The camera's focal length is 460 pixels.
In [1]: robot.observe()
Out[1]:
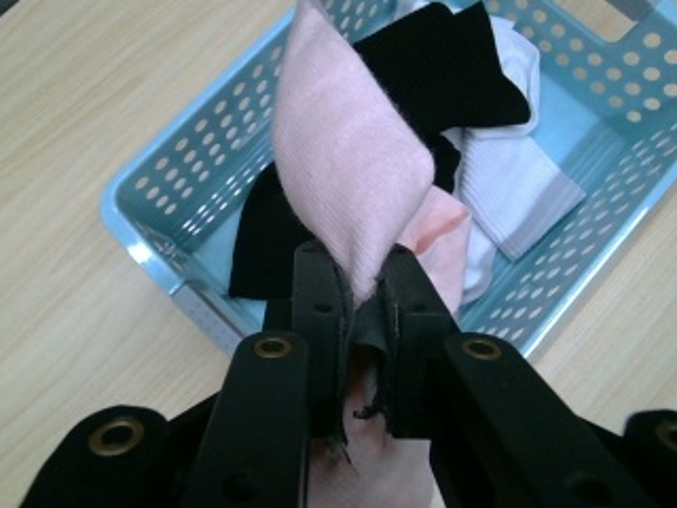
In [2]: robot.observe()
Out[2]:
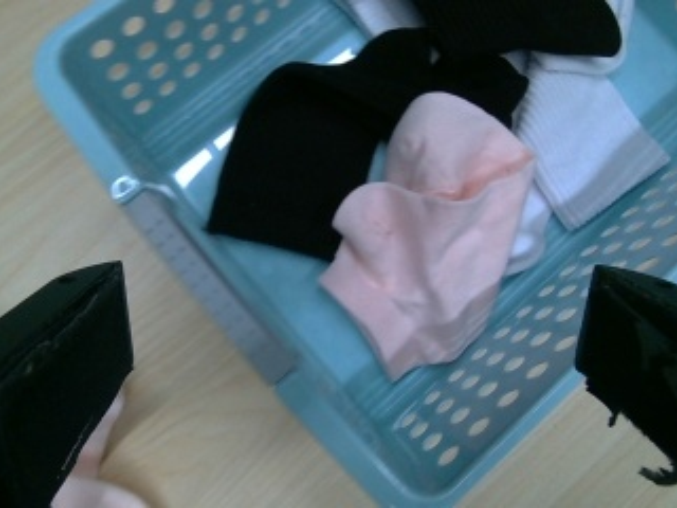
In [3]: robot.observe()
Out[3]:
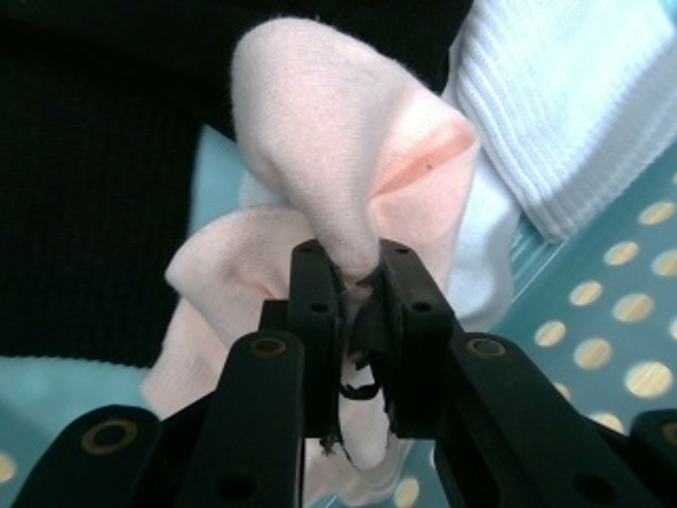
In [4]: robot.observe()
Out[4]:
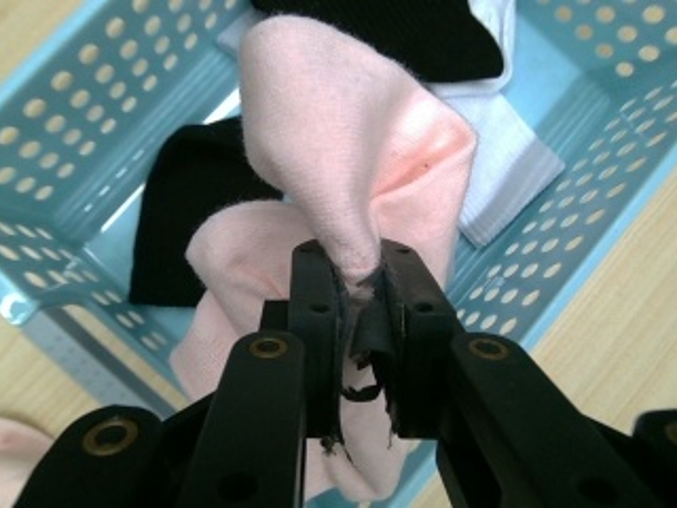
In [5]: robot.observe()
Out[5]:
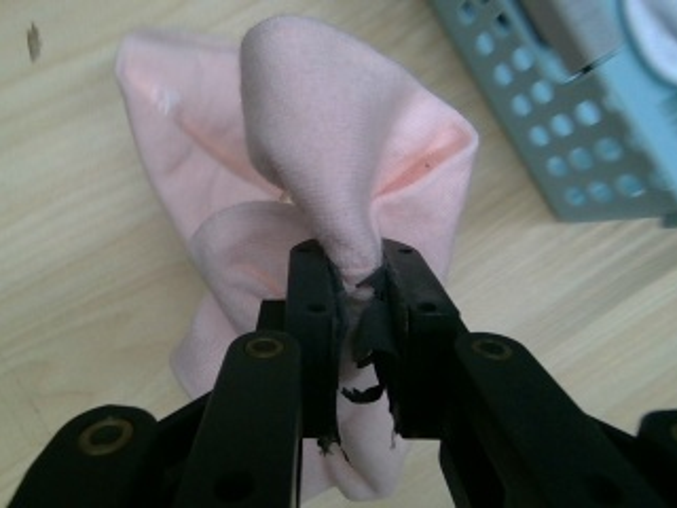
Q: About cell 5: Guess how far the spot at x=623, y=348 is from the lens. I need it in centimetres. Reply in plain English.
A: Relative to the camera, the spot at x=623, y=348 sits at a depth of 22.9 centimetres.
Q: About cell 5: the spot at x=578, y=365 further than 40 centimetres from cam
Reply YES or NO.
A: NO
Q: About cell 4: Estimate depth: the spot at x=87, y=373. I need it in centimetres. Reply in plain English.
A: Seen from the camera, the spot at x=87, y=373 lies at a depth of 15.5 centimetres.
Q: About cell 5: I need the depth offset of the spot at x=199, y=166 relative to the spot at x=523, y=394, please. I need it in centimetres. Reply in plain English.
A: Behind the spot at x=523, y=394, at a greater camera distance, sits the spot at x=199, y=166, by 12.5 centimetres.
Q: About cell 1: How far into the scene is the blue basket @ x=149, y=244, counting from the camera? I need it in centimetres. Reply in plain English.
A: The camera is separated from the blue basket @ x=149, y=244 by 22.5 centimetres.
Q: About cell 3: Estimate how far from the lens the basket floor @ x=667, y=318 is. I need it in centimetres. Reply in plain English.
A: Along the camera's viewing axis, the basket floor @ x=667, y=318 is 10.9 centimetres out.
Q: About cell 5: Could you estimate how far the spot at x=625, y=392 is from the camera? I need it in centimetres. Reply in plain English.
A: The z-distance from the camera to the spot at x=625, y=392 is 22.9 centimetres.
